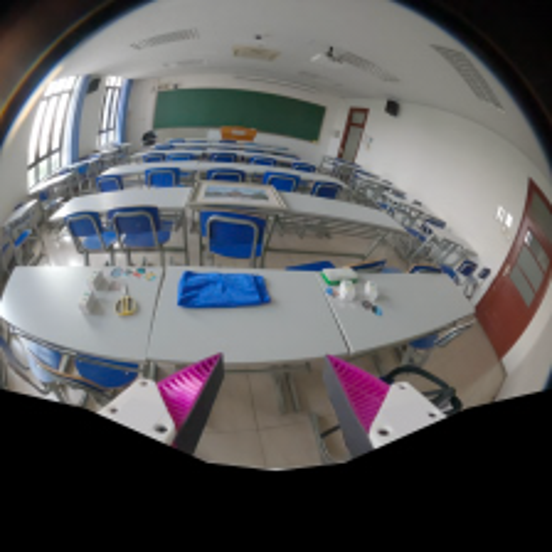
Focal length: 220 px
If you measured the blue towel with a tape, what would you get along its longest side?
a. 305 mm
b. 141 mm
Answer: a
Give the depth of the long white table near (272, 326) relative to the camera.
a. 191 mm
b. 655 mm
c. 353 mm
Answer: b
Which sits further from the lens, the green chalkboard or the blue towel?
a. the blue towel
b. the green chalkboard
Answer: b
